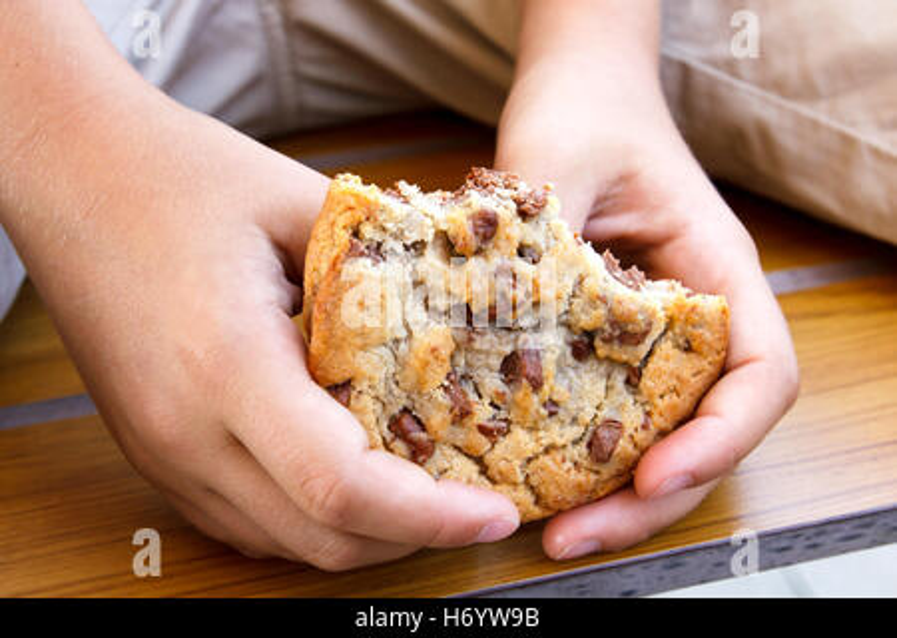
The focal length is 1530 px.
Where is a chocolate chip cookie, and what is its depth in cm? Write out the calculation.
Position in the image: (501, 337)
Endpoints: (305, 262), (688, 413)
Apparent size = sqrt((688 - 305)^2 + (413 - 262)^2) = 412 px
Actual size: about 9.5 cm
Depth = focal length * actual size / apparent size = 1530 * 9.5 / 412 = 35.3 cm
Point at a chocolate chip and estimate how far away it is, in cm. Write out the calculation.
Position in the image: (413, 435)
Endpoints: (397, 415), (427, 457)
Apparent size = sqrt((427 - 397)^2 + (457 - 415)^2) = 52 px
Actual size: about 1.2 cm
Depth = focal length * actual size / apparent size = 1530 * 1.2 / 52 = 35.3 cm
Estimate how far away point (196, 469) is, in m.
0.350
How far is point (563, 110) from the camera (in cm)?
41.9
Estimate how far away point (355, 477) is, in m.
0.326
